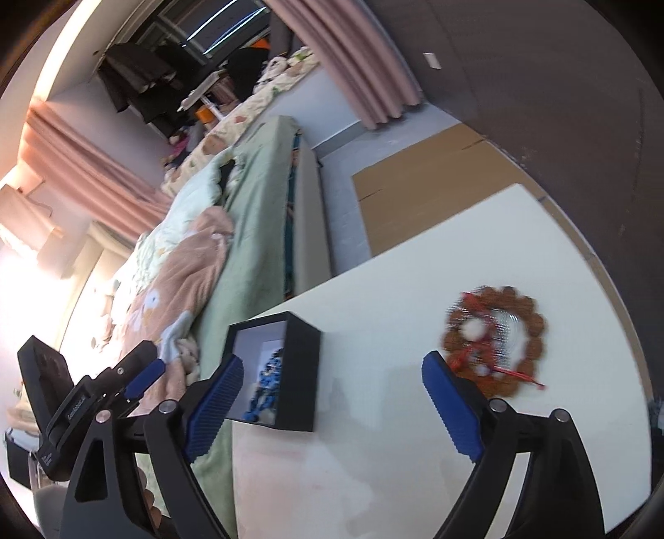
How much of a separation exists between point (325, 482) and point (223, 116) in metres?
1.94

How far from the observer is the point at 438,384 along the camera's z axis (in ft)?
0.30

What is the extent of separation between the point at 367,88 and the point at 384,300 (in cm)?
141.8

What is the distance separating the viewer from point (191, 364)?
406 mm

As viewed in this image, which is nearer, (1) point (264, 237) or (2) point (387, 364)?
(2) point (387, 364)

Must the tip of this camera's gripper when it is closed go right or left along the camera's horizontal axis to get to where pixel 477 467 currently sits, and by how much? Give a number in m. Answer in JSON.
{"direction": "right", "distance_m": 0.037}

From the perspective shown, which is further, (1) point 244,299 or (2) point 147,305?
(2) point 147,305

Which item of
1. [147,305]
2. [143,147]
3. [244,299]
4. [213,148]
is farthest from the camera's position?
[143,147]

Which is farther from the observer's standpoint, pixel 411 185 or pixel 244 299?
pixel 411 185

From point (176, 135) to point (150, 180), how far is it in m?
0.66

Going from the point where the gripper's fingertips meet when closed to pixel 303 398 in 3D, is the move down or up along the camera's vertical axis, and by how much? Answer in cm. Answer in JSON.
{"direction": "down", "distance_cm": 7.6}

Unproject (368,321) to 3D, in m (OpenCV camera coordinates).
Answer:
(0.039, 0.039, 0.264)

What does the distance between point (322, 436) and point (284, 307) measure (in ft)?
0.61

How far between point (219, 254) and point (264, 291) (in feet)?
0.55

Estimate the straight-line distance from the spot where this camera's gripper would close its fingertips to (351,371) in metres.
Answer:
0.13

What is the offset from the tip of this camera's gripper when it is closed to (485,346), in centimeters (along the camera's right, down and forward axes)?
(11.4, 1.1, 3.4)

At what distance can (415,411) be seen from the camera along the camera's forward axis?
190mm

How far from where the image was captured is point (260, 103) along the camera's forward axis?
4.128 feet

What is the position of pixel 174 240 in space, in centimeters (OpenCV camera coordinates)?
(-58.2, -16.2, 80.3)

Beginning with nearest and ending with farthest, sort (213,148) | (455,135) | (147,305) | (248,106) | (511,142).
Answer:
(147,305) < (511,142) < (455,135) < (248,106) < (213,148)

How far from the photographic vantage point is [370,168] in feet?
4.03

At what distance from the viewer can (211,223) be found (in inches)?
24.32

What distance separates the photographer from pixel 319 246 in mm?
864

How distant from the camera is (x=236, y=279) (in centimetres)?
49.7

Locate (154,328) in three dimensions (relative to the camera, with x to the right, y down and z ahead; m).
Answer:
(-0.386, 0.097, 0.451)

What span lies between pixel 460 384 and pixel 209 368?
16.59 inches

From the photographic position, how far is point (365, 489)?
0.17 meters
